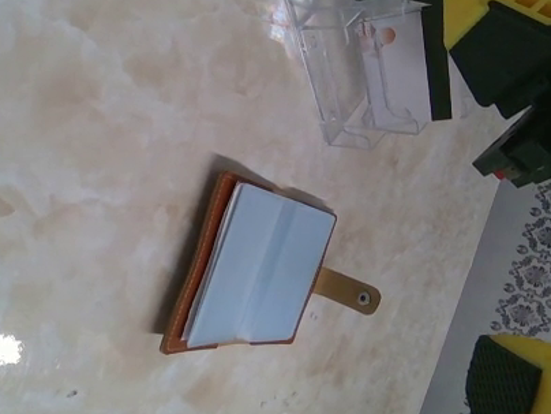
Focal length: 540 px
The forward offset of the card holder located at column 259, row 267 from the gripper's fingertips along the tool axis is 0.204 metres.
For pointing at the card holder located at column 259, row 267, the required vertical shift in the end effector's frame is down.
